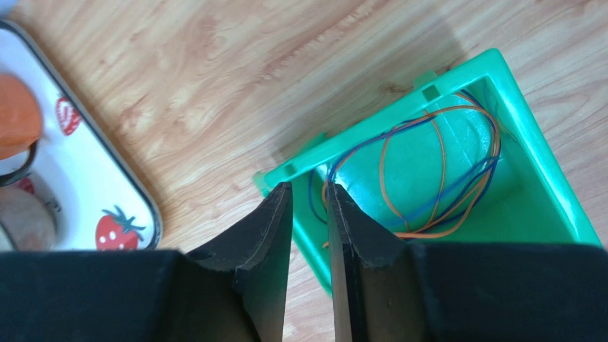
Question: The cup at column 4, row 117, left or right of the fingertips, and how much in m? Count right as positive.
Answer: -0.277

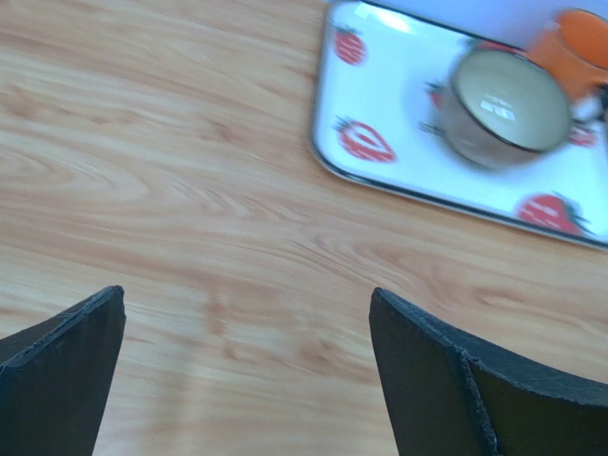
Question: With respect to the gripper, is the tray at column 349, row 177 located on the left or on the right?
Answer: right

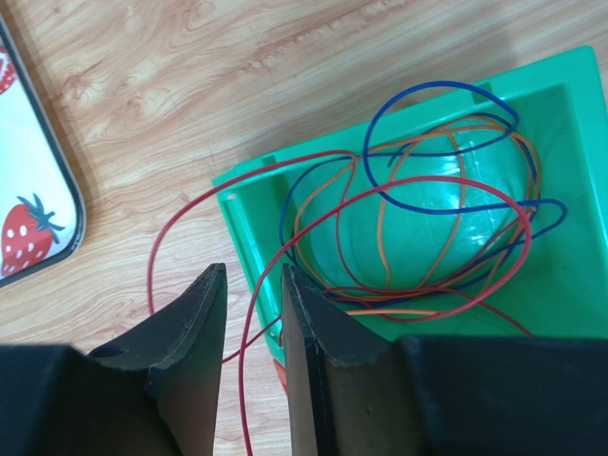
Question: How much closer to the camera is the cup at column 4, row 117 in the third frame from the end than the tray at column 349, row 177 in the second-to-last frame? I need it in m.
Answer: 0.102

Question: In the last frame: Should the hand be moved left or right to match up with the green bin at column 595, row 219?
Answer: right

